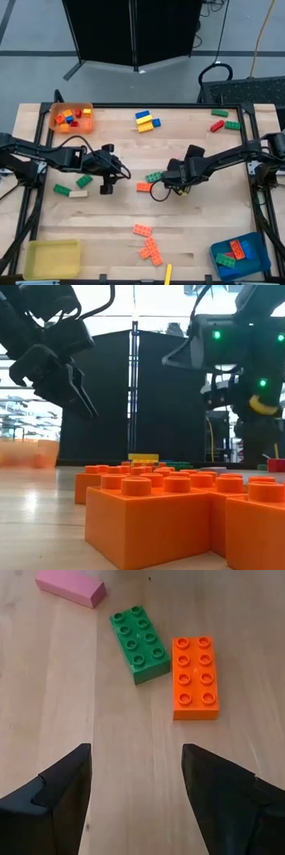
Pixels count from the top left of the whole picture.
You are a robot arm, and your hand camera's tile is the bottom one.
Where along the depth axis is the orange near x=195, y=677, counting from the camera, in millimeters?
around 196 millimeters
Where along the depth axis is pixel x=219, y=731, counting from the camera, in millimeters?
around 198 millimeters
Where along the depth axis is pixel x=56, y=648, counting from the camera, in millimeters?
around 239 millimeters
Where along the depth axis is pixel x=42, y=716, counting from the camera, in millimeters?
around 212 millimeters
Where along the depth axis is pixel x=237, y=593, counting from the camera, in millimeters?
around 247 millimeters
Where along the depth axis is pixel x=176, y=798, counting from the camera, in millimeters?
around 182 millimeters
